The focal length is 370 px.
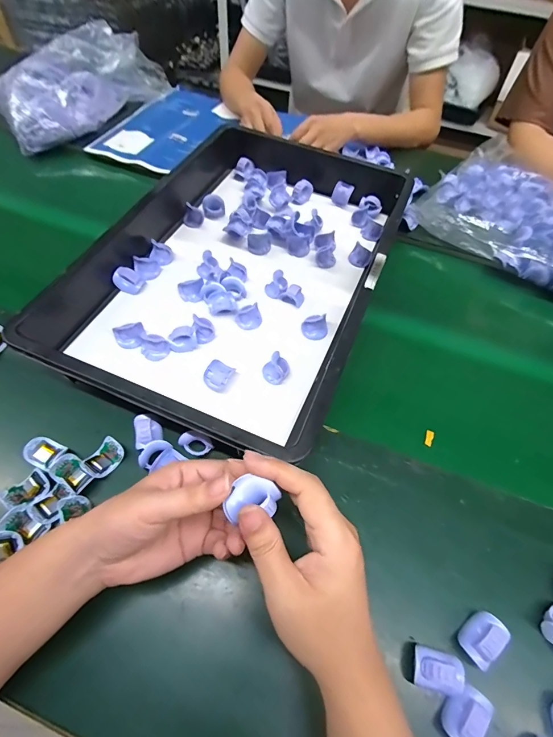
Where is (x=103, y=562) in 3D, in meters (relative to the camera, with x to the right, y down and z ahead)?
(-0.134, 0.150, 0.285)

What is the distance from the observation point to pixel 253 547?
0.831 ft

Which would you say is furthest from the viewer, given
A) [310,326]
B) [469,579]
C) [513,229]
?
[513,229]

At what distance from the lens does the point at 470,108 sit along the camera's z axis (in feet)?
6.496

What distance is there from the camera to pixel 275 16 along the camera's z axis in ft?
2.795

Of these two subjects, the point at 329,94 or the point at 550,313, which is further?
the point at 329,94

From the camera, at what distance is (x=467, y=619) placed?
13.88 inches

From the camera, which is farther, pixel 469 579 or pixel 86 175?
pixel 86 175

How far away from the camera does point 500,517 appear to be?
397mm

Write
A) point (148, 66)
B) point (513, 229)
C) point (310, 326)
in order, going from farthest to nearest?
point (148, 66) → point (513, 229) → point (310, 326)

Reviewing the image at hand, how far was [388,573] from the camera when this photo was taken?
1.247 ft

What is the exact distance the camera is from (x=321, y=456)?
42.9 centimetres

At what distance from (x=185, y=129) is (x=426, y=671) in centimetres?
101.4

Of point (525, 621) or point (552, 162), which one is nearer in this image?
point (525, 621)

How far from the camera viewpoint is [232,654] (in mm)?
331

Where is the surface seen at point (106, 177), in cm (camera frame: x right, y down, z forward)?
(-39.2, -44.1, 85.4)

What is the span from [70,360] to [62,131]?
611mm

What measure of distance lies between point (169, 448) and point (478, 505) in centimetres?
34.1

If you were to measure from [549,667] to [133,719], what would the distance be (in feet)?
1.203

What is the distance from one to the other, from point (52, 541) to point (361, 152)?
0.871 metres

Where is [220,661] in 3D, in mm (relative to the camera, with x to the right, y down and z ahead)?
(-50, 260, 328)

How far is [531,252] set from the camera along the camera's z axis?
599 mm

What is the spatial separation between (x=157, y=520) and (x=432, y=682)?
0.264 metres
